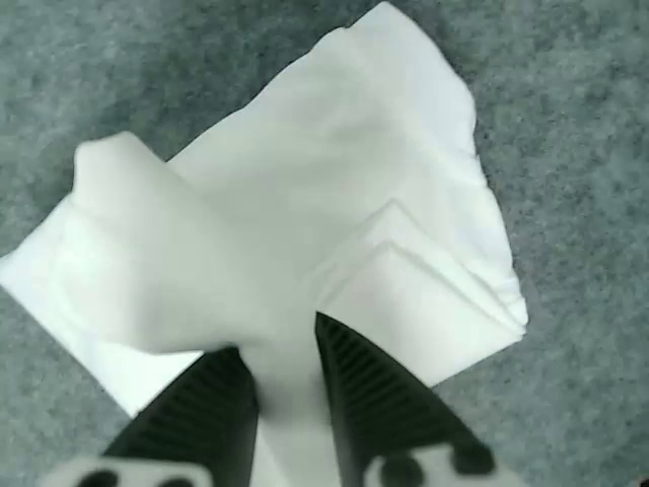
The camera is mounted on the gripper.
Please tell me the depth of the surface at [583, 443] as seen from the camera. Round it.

22cm.

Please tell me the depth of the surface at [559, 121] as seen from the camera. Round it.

18cm.

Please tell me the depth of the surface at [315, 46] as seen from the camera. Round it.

17cm.

